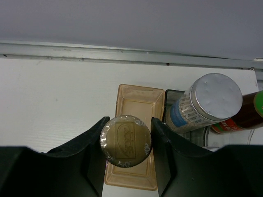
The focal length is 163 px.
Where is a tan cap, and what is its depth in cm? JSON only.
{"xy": [125, 141], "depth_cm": 8.9}
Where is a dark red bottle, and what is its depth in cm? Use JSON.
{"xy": [242, 119], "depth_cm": 22.7}
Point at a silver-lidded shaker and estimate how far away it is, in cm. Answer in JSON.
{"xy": [216, 96], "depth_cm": 18.5}
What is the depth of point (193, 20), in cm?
28.8
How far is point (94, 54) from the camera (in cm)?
37.9
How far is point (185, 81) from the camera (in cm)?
35.5
